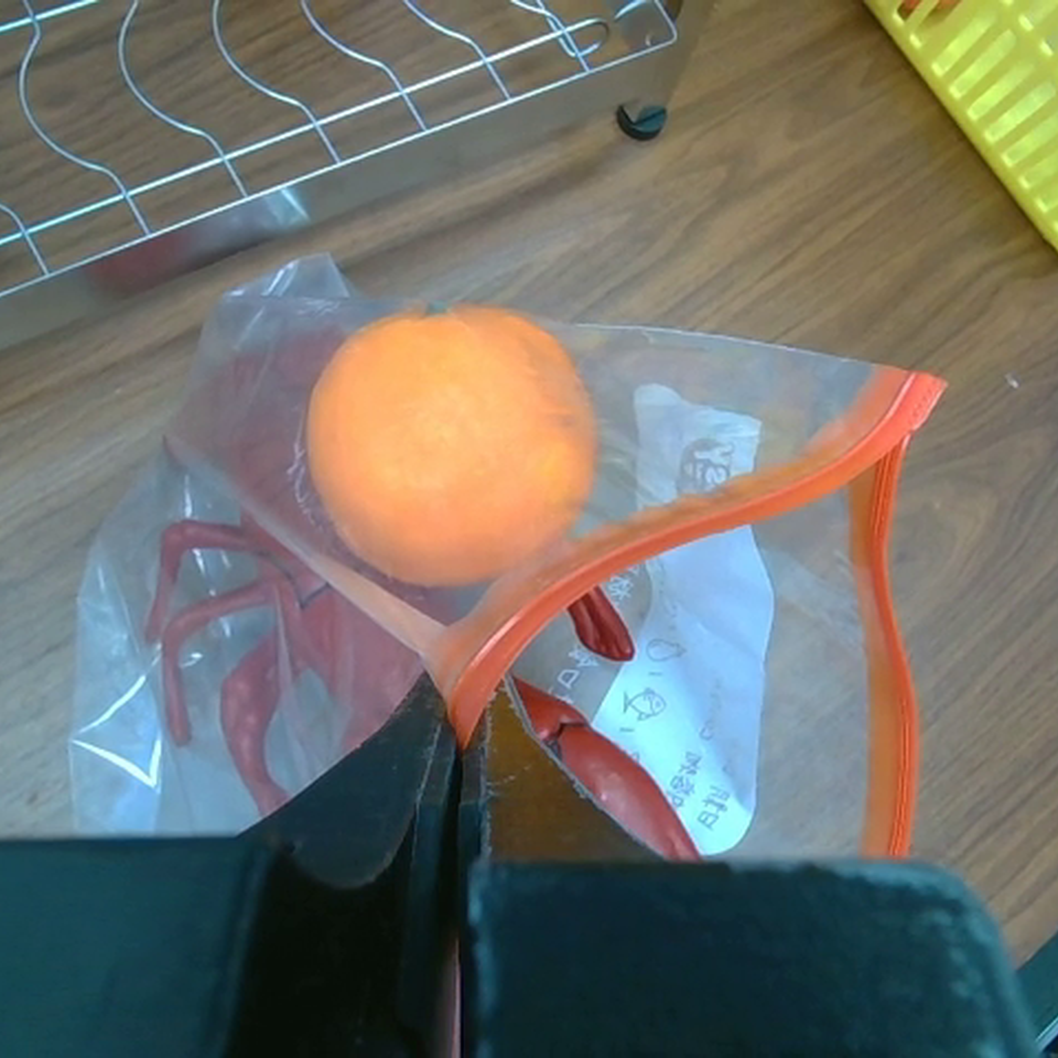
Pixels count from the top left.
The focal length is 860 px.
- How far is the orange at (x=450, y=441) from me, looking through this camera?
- roughly 200 millimeters
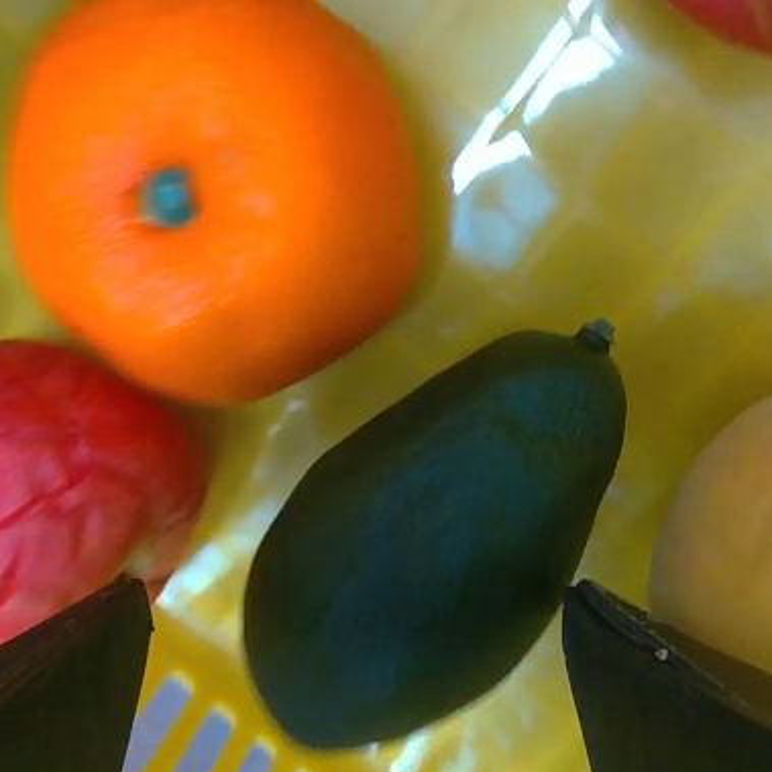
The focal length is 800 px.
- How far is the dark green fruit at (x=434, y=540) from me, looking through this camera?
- roughly 135 millimeters
